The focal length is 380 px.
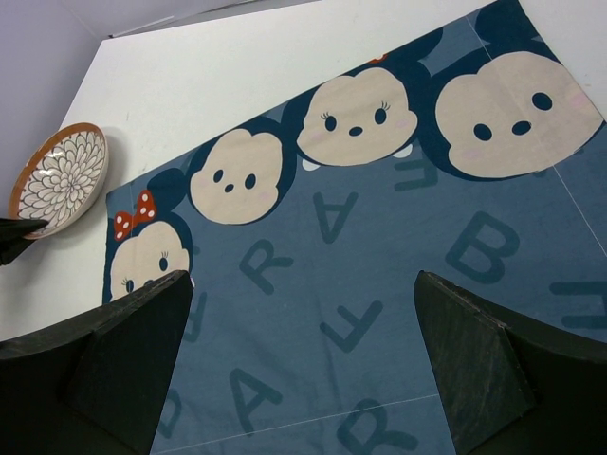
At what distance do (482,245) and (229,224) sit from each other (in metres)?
0.270

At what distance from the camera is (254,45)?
54.8 cm

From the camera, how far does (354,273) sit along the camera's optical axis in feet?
1.171

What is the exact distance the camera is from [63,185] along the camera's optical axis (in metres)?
0.621

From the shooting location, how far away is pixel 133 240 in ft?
1.658

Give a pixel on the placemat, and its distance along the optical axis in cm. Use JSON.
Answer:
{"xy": [360, 236], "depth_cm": 36.8}

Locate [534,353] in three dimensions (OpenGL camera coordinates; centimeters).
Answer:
(4.4, -2.4, -7.0)

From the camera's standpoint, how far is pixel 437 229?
33.8 cm

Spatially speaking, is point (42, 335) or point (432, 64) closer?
point (42, 335)

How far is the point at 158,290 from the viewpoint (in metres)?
0.119

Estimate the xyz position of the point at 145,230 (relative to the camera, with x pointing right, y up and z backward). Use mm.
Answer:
(-208, -6, -502)

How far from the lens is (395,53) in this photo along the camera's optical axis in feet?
1.414

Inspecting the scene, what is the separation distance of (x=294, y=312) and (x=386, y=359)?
9.9 cm

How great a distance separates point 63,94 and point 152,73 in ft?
0.811

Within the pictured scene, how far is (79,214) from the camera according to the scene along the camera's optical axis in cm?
54.8

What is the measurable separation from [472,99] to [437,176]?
90mm

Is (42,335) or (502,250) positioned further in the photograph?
(502,250)

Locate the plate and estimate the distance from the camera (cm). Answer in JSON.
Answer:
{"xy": [58, 179], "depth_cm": 62.9}

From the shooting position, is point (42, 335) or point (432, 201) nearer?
point (42, 335)
